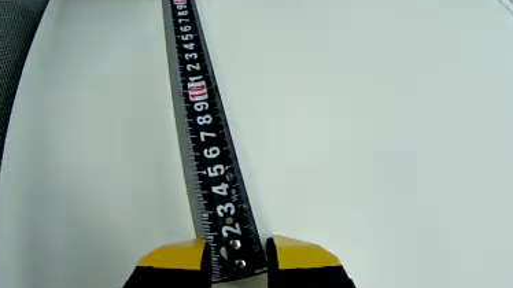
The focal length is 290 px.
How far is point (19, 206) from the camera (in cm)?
13.8
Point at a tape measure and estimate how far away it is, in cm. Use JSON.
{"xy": [214, 181], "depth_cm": 13.5}
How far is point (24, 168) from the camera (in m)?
0.153
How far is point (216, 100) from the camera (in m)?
0.167
